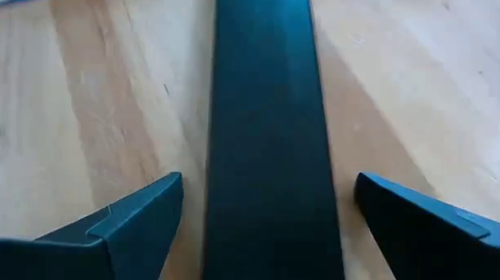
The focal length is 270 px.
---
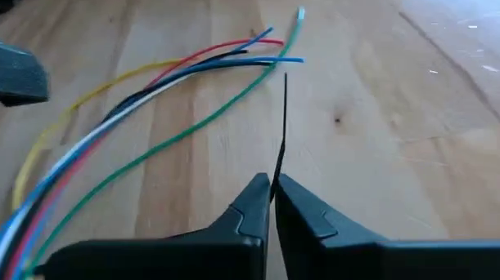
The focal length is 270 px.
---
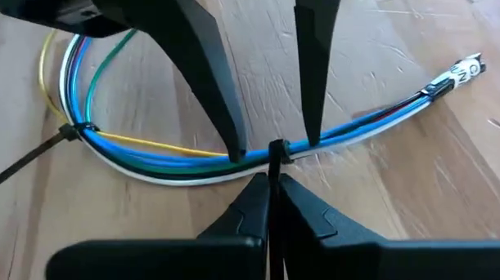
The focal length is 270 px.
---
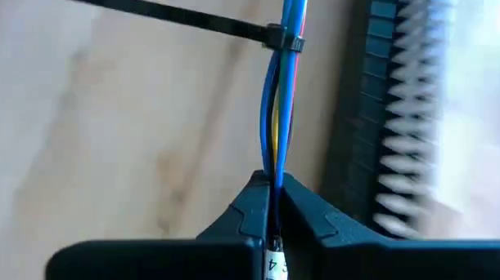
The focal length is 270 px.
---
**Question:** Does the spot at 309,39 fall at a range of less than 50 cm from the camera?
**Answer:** yep

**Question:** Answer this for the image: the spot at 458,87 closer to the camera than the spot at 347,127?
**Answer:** nope

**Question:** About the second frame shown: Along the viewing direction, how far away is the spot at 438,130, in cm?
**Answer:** Approximately 11.8 cm.

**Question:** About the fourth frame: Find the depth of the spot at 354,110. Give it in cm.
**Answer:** Roughly 21.5 cm.

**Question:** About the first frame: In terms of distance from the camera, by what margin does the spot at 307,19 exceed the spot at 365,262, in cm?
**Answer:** About 3.9 cm.

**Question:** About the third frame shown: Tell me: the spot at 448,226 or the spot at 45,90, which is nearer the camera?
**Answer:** That would be the spot at 448,226.

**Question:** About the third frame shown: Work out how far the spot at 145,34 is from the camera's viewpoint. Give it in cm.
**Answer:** About 17.9 cm from the camera.

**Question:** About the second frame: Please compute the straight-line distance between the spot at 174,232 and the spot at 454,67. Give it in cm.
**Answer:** About 16.2 cm, straight-line.

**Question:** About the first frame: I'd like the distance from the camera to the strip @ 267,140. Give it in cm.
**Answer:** That's 11.2 cm.

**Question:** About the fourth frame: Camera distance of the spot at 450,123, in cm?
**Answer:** 23.8 cm or so.

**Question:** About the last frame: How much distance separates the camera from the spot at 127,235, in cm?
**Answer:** 15.8 cm from the camera.

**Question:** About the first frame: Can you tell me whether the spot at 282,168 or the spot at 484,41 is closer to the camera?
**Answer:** The closer one is the spot at 282,168.

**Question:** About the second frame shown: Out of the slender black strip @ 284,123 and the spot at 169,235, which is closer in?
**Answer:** The spot at 169,235 is closer.

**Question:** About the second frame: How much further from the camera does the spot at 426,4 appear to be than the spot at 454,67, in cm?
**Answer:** The spot at 426,4 sits 3.6 cm further back.

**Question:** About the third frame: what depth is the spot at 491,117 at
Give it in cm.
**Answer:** I'd say 11.7 cm.

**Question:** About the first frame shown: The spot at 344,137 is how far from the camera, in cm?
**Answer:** 11.7 cm from the camera.

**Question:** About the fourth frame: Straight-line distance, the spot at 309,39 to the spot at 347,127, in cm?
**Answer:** About 7.7 cm, straight-line.

